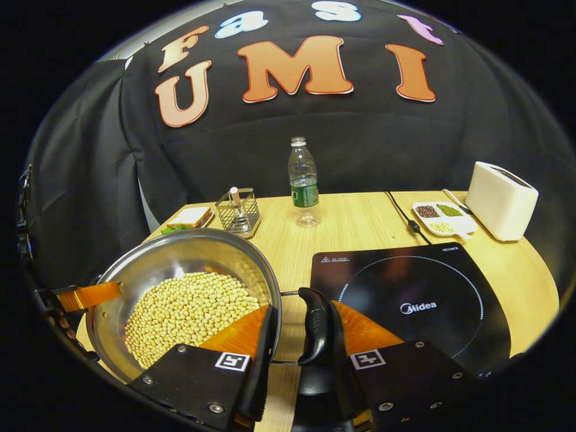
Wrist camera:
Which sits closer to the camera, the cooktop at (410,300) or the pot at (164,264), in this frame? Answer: the cooktop
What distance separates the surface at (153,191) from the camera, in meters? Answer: 0.771 meters
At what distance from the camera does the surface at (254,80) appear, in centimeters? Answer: 50.3 centimeters
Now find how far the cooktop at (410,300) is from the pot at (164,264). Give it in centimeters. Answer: 35.7 centimeters
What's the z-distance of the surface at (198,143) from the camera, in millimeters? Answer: 656 millimeters
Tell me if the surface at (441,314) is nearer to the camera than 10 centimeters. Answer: nope
